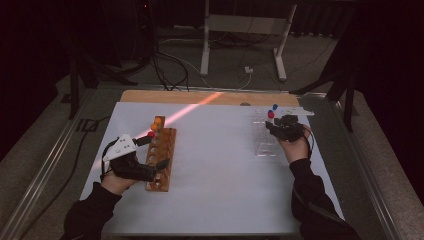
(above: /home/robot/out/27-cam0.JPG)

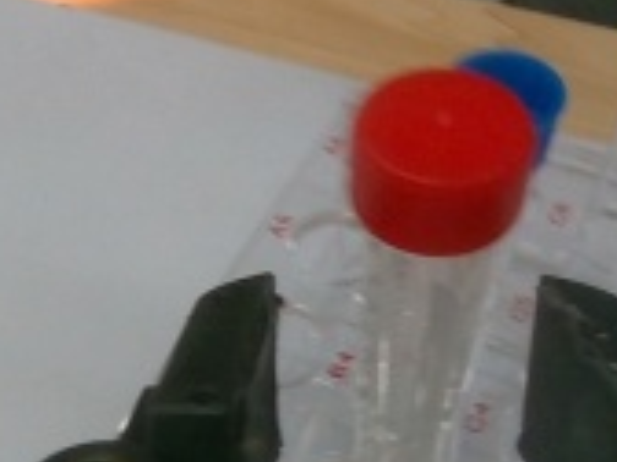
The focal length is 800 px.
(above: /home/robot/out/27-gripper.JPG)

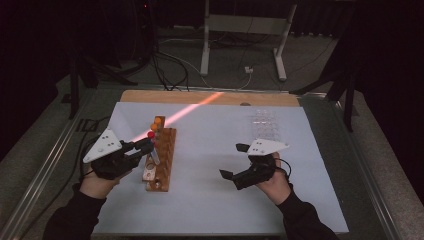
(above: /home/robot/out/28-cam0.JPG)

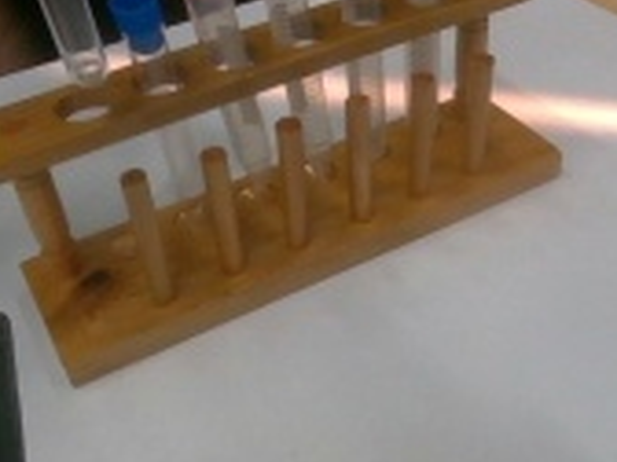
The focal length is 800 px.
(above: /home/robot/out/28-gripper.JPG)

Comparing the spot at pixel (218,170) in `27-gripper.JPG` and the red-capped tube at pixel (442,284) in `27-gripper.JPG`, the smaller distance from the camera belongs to the red-capped tube at pixel (442,284) in `27-gripper.JPG`.
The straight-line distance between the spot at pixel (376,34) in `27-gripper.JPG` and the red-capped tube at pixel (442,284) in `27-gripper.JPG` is 27.1cm.
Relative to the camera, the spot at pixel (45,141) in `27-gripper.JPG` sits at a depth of 28.1cm.
